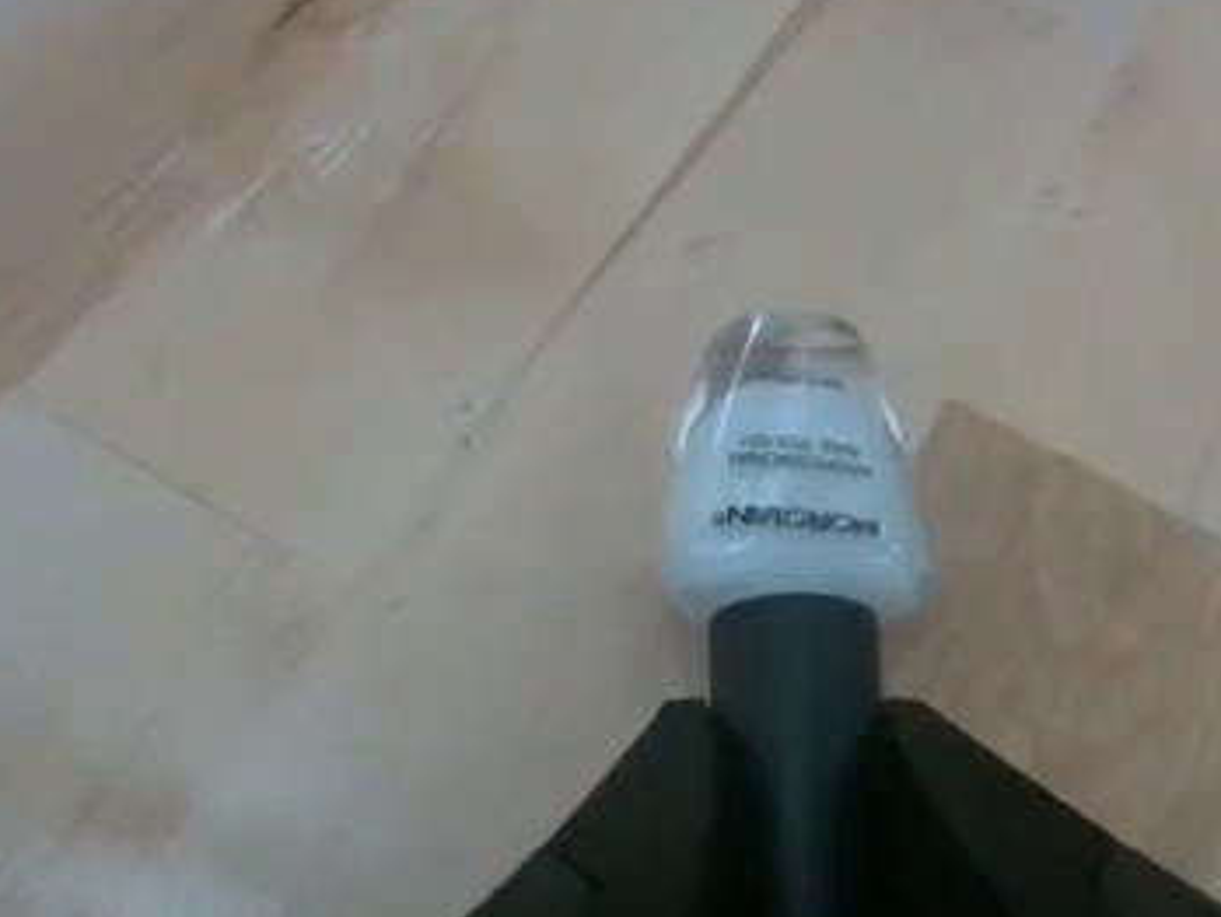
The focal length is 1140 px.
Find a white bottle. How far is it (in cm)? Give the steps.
Location: (795, 523)
Opposite edges: (676, 465), (904, 465)
Span in pixels = 904 - 676 = 228 px
Actual span ≈ 2.1 cm
Distance from the camera = focal length * actual span / span in pixels = 1140 * 2.1 / 228 = 10.5 cm
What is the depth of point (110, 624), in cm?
9.5
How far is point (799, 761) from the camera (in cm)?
9.1
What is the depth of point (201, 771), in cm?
9.1
